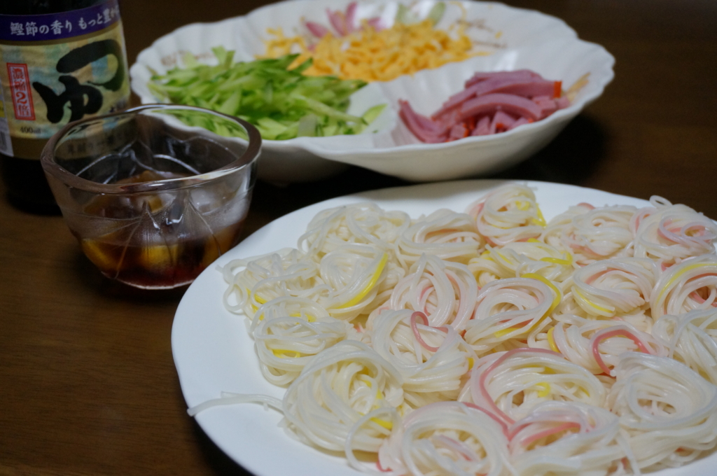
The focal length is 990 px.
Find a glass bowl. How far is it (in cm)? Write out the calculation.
Pixel: (155, 188)
Edge pixels: (54, 195), (254, 182)
Span in the image = √((254 − 54)² + (195 − 182)²) = 200 px
Physical span ≈ 9.9 cm
Distance from the camera = focal length × physical span ÷ span in the image = 990 × 9.9 ÷ 200 = 49.0 cm
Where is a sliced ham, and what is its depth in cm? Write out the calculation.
Pixel: (487, 107)
Edge pixels: (407, 125), (561, 88)
Span in the image = √((561 − 407)² + (125 − 88)²) = 158 px
Physical span ≈ 9.4 cm
Distance from the camera = focal length × physical span ÷ span in the image = 990 × 9.4 ÷ 158 = 58.9 cm
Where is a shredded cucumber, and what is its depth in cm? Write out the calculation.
Pixel: (266, 96)
Edge pixels: (152, 77), (378, 113)
Span in the image = √((378 − 152)² + (113 − 77)²) = 229 px
Physical span ≈ 13.9 cm
Distance from the camera = focal length × physical span ÷ span in the image = 990 × 13.9 ÷ 229 = 60.1 cm
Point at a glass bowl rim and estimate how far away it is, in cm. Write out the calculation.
Pixel: (150, 185)
Edge pixels: (42, 166), (260, 150)
Span in the image = √((260 − 42)² + (166 − 150)²) = 219 px
Physical span ≈ 10.2 cm
Distance from the camera = focal length × physical span ÷ span in the image = 990 × 10.2 ÷ 219 = 46.1 cm
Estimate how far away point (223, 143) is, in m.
0.523
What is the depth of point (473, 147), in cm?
51.2
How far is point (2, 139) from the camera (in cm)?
52.2
